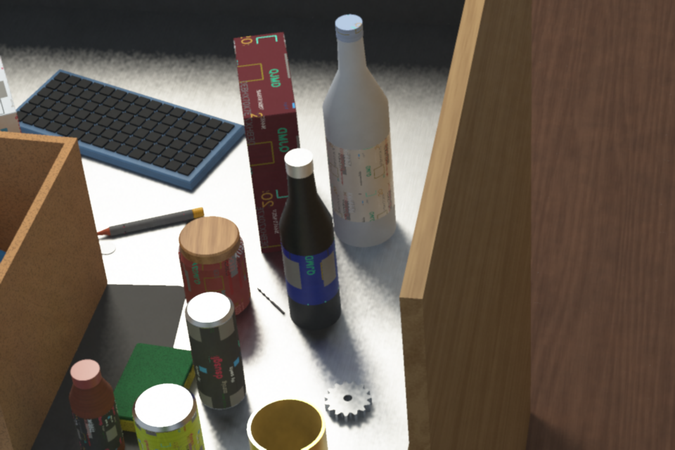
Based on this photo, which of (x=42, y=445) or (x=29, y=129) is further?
(x=29, y=129)

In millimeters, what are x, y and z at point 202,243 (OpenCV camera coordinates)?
(-153, 21, 1985)

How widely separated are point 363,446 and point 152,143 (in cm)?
58.3

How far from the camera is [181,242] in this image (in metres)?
1.990

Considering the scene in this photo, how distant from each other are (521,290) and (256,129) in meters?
0.724

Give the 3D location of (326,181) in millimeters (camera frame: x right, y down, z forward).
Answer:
(-14, -55, 2216)

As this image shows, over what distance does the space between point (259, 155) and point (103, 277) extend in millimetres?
242

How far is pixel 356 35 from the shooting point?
6.378 feet

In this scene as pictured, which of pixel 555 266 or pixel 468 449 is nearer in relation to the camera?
pixel 468 449

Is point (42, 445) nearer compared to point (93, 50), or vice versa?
point (42, 445)

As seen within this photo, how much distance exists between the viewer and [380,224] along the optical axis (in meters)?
2.101

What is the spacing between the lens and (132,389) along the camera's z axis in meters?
1.930

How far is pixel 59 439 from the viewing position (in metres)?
1.914

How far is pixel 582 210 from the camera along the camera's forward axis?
10.986 ft

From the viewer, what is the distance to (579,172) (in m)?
3.433

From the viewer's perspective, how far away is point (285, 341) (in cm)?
200.7

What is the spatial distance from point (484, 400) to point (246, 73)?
485mm
